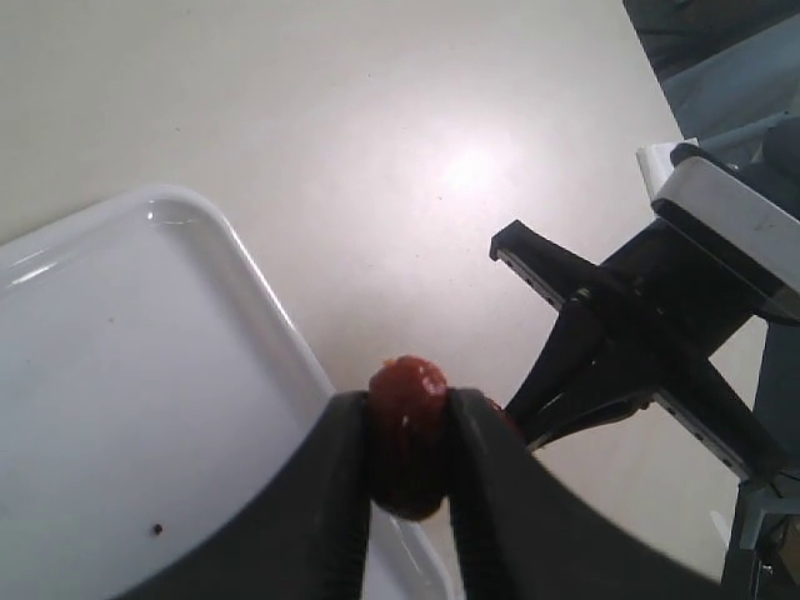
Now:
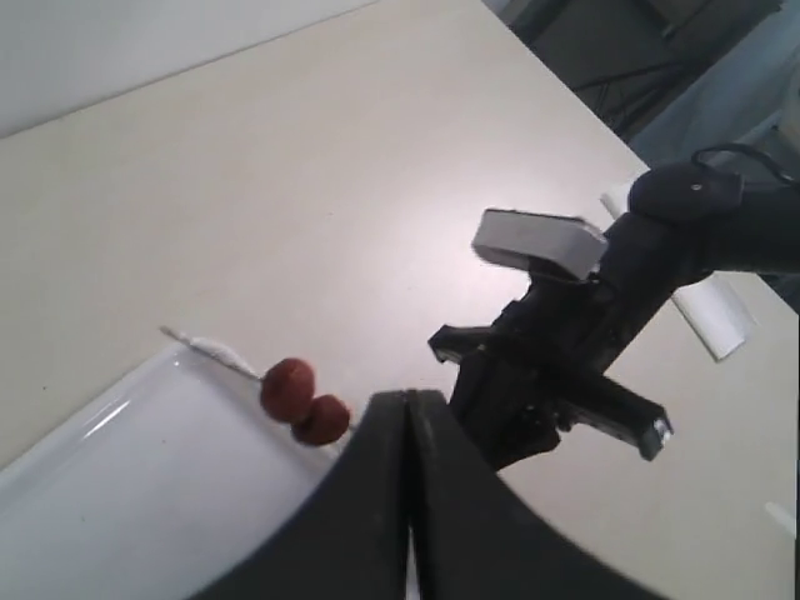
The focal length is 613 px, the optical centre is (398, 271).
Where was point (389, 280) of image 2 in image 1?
[419, 179]
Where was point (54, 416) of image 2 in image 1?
out of view
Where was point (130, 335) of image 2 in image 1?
[91, 157]
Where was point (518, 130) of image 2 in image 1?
[575, 45]
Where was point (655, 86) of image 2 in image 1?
[667, 50]
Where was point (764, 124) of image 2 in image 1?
[763, 122]
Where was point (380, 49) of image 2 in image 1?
out of view
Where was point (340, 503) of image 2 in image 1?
on the gripper
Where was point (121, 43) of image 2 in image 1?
out of view
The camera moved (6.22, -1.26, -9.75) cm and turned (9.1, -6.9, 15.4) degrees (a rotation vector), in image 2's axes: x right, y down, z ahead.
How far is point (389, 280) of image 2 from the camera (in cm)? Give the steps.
Match in image 1: (419, 179)
Lens distortion: small
With the camera's turn undone = (419, 179) rotated by (-9.1, 6.9, -15.4) degrees = (480, 263)
Shift in x = 480 − 389 = 91 px
Pixels from centre = 480 − 398 = 82 px
Depth = (focal length × move right − pixels from centre × move ahead) / shift = (613 × 6.22 − 82 × (-9.75)) / 91 = (3812.86 − (-799.5)) / 91 = 4612.36 / 91 = 50.7 cm
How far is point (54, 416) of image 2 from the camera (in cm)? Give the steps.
Match in image 1: out of view, so can't triangulate
Depth by eye ≈ 32.5 cm
